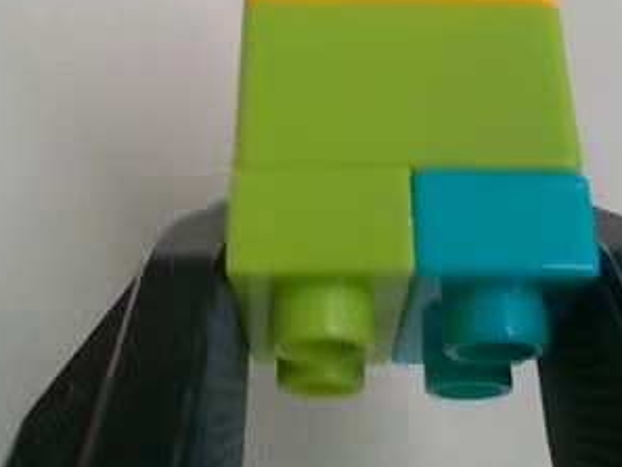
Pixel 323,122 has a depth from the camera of 0.08 m.
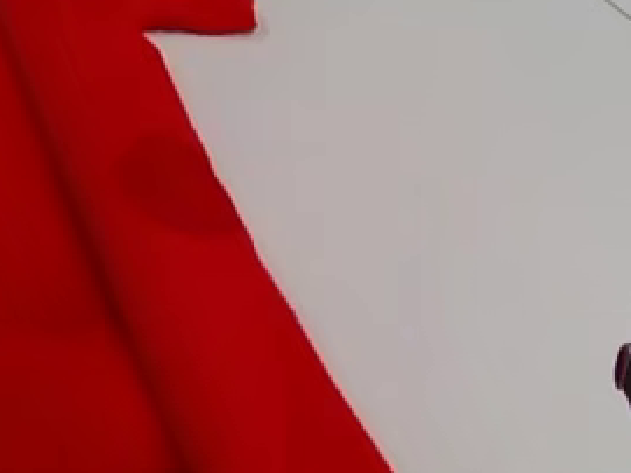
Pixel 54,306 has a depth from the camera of 0.21 m.
